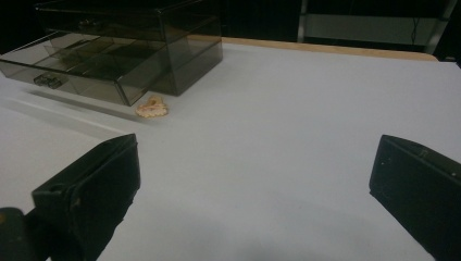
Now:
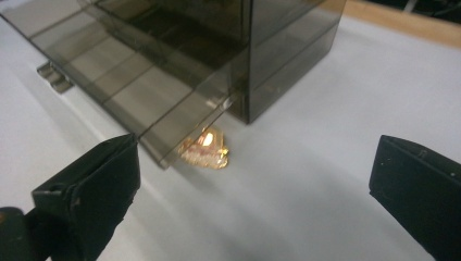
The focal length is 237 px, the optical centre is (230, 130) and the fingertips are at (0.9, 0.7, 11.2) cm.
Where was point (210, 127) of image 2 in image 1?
[152, 97]
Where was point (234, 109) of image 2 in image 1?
[165, 91]
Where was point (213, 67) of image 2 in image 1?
[144, 58]
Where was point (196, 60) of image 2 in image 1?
[130, 57]
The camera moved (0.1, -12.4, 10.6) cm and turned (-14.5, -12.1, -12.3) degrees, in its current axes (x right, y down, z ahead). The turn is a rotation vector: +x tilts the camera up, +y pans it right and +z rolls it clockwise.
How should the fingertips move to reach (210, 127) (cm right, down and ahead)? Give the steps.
Match in image 1: (152, 97)
Lens distortion: small
Corrected for the turn = (152, 97) rotated by (14.5, 12.1, 12.3) degrees = (216, 24)
Disparity in y = 24 - 127 = -103 px
Pixels from centre = 24 - 130 = -106 px
Depth = (focal length * move down - pixels from centre * move ahead) / disparity = (237 * (-12.4) - (-106) * 10.6) / (-103) = (-2938.8 - (-1123.6)) / (-103) = -1815.2 / (-103) = 17.6 cm
Right of the camera = (x - centre x) * depth / focal length = (210 - 230) * 17.6 / 237 = -1.5 cm
Down from the camera = (y - centre y) * depth / focal length = (127 - 130) * 17.6 / 237 = -0.2 cm
From the fingertips = (right, down, depth) - fingertips = (-1.5, -0.2, 17.6) - (0.9, 0.7, 11.2) = (-2.4, -0.9, 6.4) cm
Between the fingers? no
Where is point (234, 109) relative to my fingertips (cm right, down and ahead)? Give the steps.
Match in image 1: (165, 91)
Lens distortion: small
Corrected for the turn = (165, 91) rotated by (14.5, 12.1, 12.3) degrees = (230, 19)
Disparity in y = 19 - 109 = -90 px
Pixels from centre = 19 - 130 = -111 px
Depth = (focal length * move down - pixels from centre * move ahead) / disparity = (237 * (-12.4) - (-111) * 10.6) / (-90) = (-2938.8 - (-1176.6)) / (-90) = -1762.2 / (-90) = 19.6 cm
Right of the camera = (x - centre x) * depth / focal length = (234 - 230) * 19.6 / 237 = 0.3 cm
Down from the camera = (y - centre y) * depth / focal length = (109 - 130) * 19.6 / 237 = -1.7 cm
From the fingertips = (right, down, depth) - fingertips = (0.3, -1.7, 19.6) - (0.9, 0.7, 11.2) = (-0.6, -2.4, 8.4) cm
Between the fingers? no
